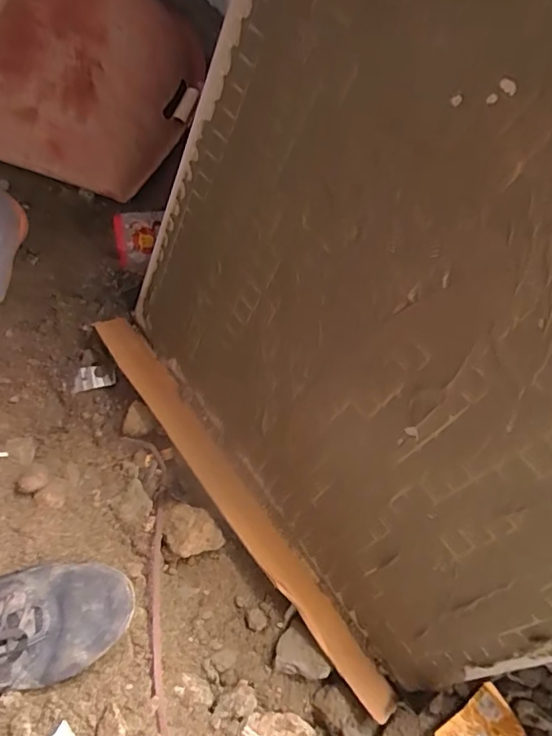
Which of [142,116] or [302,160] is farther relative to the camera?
[142,116]

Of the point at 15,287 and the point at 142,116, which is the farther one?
the point at 142,116

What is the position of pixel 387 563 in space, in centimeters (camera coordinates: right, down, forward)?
(11.6, 20.5, 53.5)

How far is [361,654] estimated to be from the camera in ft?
1.92

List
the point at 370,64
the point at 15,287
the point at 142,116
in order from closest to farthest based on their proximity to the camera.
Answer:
1. the point at 370,64
2. the point at 15,287
3. the point at 142,116

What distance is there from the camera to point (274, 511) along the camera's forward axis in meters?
0.64

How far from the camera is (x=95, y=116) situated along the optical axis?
2.668 feet

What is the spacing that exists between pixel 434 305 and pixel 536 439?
12.6 cm

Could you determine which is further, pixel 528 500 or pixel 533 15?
pixel 528 500

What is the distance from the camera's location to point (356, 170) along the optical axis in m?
0.43

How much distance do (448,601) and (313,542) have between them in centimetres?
16.8

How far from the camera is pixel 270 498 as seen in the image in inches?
25.45

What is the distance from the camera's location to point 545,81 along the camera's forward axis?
31.5 centimetres

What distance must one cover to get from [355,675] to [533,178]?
0.52 metres

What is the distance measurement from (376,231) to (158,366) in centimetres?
38.9

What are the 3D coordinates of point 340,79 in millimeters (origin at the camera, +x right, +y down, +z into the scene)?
(50, -229, 411)

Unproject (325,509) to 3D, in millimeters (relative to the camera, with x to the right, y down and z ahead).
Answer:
(55, 161, 575)

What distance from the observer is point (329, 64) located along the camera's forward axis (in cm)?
41.2

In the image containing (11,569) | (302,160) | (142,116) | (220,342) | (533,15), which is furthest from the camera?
(142,116)

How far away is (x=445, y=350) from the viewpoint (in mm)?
416

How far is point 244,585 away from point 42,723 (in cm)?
24.6

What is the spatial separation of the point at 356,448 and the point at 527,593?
187mm

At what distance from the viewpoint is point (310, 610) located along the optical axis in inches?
22.91
